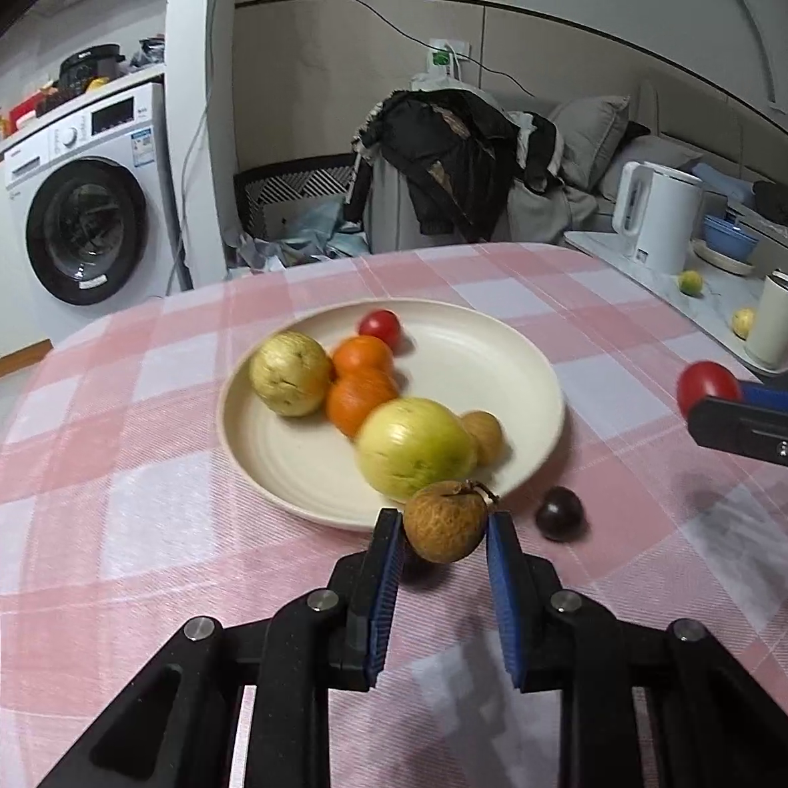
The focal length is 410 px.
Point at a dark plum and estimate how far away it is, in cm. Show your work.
Location: (560, 513)
Edge pixels: (550, 540), (574, 492)
Apparent size = sqrt((574 - 550)^2 + (540 - 492)^2) = 54 px
Actual size: about 2.5 cm
Depth = focal length * actual size / apparent size = 410 * 2.5 / 54 = 19.0 cm
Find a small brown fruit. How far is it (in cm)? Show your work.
Location: (444, 522)
Edge pixels: (404, 526), (487, 519)
Apparent size = sqrt((487 - 404)^2 + (526 - 519)^2) = 83 px
Actual size: about 2.4 cm
Depth = focal length * actual size / apparent size = 410 * 2.4 / 83 = 11.9 cm
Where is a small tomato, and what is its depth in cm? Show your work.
Location: (379, 326)
Edge pixels: (364, 317), (404, 338)
Apparent size = sqrt((404 - 364)^2 + (338 - 317)^2) = 45 px
Actual size: about 3.1 cm
Depth = focal length * actual size / apparent size = 410 * 3.1 / 45 = 28.2 cm
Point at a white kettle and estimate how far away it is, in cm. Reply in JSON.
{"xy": [656, 218], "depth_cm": 65.9}
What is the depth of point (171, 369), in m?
0.273
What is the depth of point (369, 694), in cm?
12.8
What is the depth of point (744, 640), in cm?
13.6
